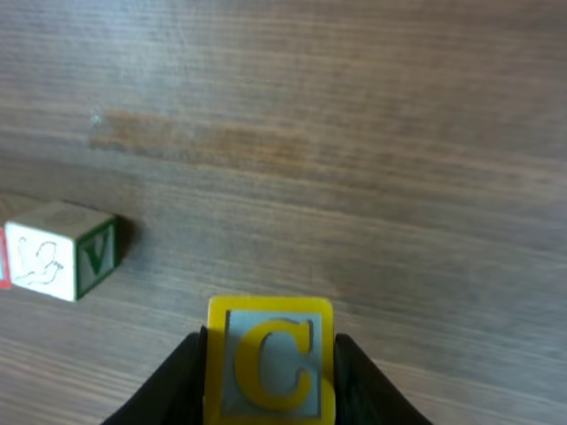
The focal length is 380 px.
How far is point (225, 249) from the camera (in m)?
0.164
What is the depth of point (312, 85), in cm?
13.5
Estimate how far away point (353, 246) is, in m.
0.151
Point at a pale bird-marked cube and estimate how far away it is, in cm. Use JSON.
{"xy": [63, 234], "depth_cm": 14.6}
